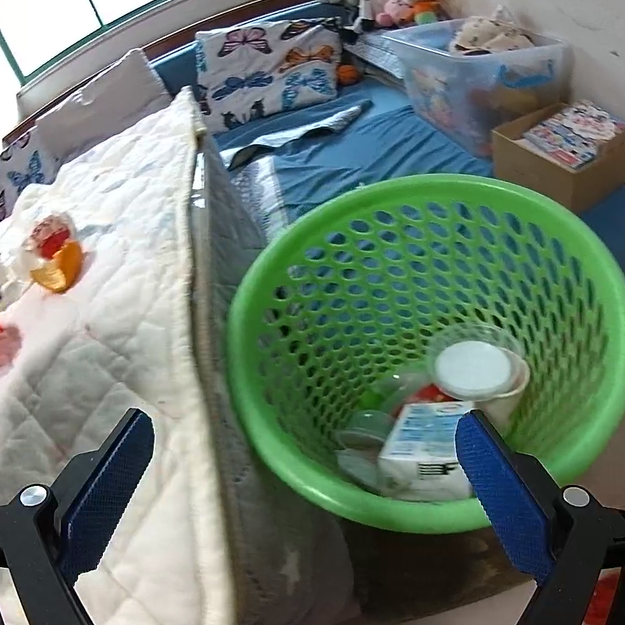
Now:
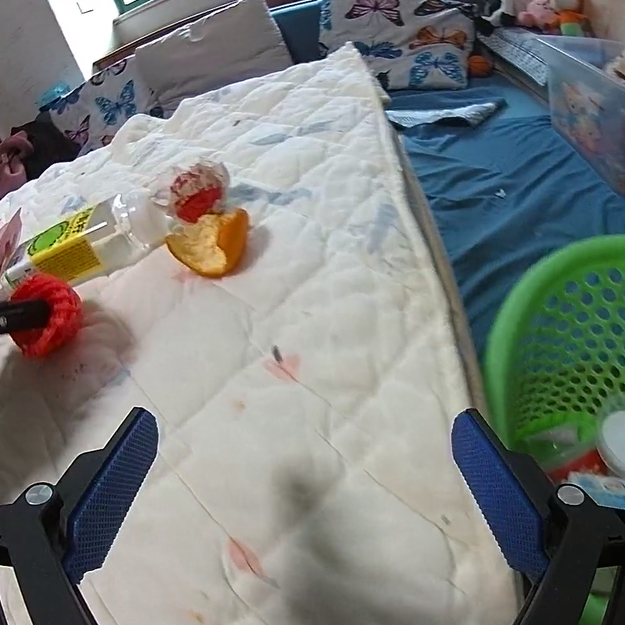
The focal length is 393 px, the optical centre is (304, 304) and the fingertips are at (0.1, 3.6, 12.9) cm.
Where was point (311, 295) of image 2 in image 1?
[110, 286]
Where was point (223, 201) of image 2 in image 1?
[71, 239]
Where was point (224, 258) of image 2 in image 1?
[64, 277]
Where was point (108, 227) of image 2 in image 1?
out of view
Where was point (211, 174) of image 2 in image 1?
[59, 221]
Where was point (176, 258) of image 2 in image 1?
[40, 285]
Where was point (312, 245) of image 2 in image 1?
[118, 254]
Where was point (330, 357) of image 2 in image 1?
[113, 319]
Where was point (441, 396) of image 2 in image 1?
[169, 326]
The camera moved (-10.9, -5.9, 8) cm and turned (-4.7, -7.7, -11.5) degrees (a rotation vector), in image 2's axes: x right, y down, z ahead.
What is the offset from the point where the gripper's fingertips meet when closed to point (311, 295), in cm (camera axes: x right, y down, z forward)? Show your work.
In image 1: (110, 286)
Lens distortion: too large to triangulate
Estimated depth ≈ 21.6 cm
Right of the camera = (x - centre x) · depth / focal length = (311 - 304) · 21.6 / 393 = 0.4 cm
Down from the camera = (y - centre y) · depth / focal length = (295 - 304) · 21.6 / 393 = -0.5 cm
From the fingertips = (right, down, depth) - fingertips = (0.4, -0.5, 21.6) - (0.1, 3.6, 12.9) = (0.3, -4.1, 8.7) cm
Between the fingers? no
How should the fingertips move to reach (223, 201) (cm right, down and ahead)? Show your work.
In image 1: (71, 239)
Lens distortion: too large to triangulate
Estimated depth ≈ 28.9 cm
Right of the camera ≈ -6.1 cm
Down from the camera ≈ -7.9 cm
From the fingertips = (right, down, depth) - fingertips = (-6.1, -7.9, 28.9) - (0.1, 3.6, 12.9) = (-6.2, -11.5, 16.0) cm
Between the fingers? no
